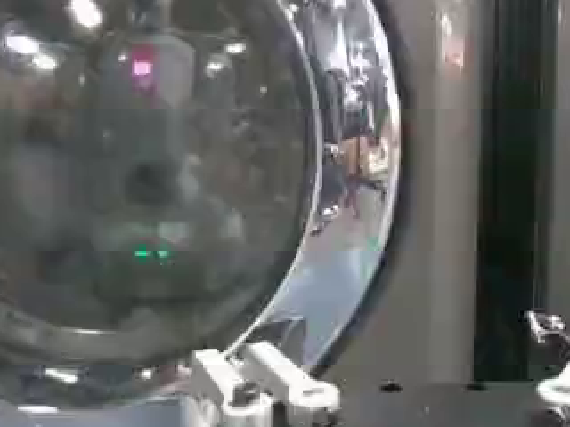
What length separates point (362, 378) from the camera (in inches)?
21.91

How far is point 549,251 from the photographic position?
500 millimetres

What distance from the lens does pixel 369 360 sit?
1.815ft

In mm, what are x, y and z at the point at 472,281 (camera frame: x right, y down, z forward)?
(175, 65, 533)

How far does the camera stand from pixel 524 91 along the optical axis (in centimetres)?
48.3

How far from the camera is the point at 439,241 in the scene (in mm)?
528

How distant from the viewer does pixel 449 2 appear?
47.7cm

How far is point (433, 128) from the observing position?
1.658 feet

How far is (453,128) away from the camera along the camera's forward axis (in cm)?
50.3

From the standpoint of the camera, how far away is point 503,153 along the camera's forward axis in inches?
19.70
